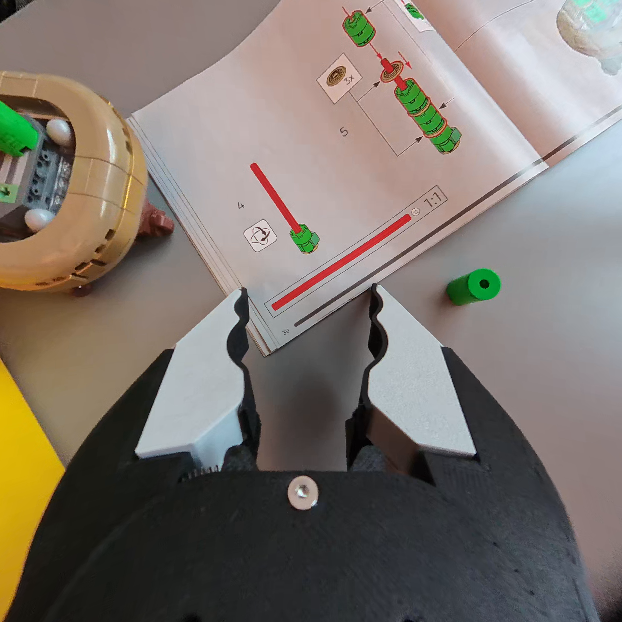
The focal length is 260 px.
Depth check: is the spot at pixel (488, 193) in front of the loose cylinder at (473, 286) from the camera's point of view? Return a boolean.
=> false
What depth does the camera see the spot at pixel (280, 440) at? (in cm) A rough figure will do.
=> 15 centimetres
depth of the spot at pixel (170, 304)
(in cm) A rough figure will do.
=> 16 centimetres
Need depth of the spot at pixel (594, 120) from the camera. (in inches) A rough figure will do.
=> 6 inches
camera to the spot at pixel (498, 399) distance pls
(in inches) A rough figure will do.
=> 6 inches
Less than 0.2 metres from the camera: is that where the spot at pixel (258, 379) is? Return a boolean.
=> true
